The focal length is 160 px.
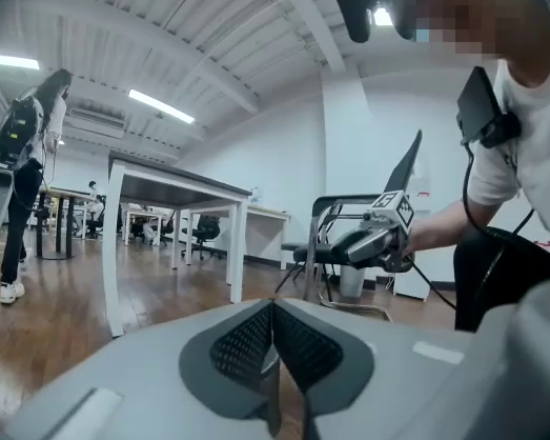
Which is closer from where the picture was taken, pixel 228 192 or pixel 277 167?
pixel 228 192

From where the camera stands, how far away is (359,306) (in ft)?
2.843

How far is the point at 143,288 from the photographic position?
91.8cm

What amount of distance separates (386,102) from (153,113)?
443.2 cm

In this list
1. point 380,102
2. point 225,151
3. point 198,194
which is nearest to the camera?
point 198,194

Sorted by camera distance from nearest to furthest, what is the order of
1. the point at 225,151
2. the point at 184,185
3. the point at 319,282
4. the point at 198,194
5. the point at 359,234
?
the point at 359,234, the point at 184,185, the point at 198,194, the point at 319,282, the point at 225,151

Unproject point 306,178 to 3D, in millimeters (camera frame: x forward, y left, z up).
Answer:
(1971, -402, 533)

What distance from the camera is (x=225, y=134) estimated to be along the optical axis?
3.133m

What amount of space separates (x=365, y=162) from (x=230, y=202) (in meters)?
1.357

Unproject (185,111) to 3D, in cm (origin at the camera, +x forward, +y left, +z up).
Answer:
(291.6, 201.4, 247.4)

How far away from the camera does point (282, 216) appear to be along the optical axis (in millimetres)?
1931

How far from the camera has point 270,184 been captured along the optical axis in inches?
89.96

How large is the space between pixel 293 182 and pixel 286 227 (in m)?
0.609

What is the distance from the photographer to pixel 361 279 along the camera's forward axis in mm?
1086

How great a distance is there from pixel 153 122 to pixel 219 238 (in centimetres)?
343.4

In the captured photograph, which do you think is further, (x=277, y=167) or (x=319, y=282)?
(x=277, y=167)

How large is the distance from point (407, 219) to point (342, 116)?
186.6 centimetres

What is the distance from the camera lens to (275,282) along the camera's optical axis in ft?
4.864

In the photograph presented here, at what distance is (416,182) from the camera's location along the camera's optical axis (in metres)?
1.066

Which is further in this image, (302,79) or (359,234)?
(302,79)

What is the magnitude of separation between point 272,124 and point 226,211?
5.773ft

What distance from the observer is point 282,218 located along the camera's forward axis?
6.434 ft

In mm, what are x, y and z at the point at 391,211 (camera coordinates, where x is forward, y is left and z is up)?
(257, -218, 18)
